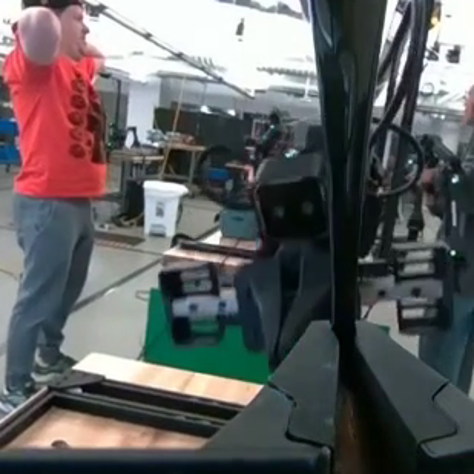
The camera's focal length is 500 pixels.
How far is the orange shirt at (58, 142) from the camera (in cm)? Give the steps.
Real span ≈ 55.5 cm
Endpoints: (50, 64), (64, 197)
Span in pixels = √((64 - 50)² + (197 - 64)²) = 134 px
Depth = focal length × real span / span in pixels = 500 × 55.5 / 134 = 207.1 cm
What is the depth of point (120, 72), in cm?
536.2
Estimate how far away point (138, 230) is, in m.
5.825
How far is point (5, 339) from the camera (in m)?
2.870
